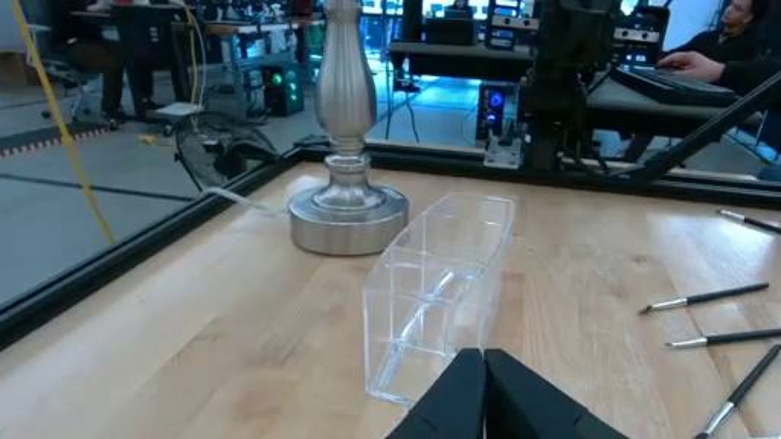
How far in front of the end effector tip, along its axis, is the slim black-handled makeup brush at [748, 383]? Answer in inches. 7.8
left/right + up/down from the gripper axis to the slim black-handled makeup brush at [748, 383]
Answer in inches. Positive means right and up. [8.2, -5.0]
